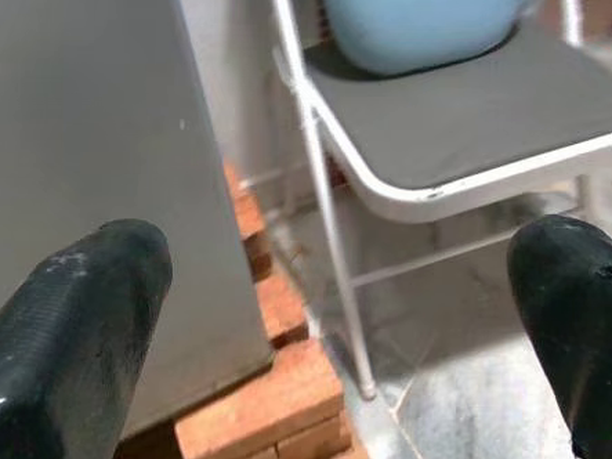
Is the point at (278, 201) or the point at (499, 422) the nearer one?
The point at (499, 422) is nearer the lens.

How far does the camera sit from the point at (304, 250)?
That's 1.066 m.

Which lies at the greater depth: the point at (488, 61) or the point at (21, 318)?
It would be the point at (488, 61).

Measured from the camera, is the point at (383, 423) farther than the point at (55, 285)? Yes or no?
yes

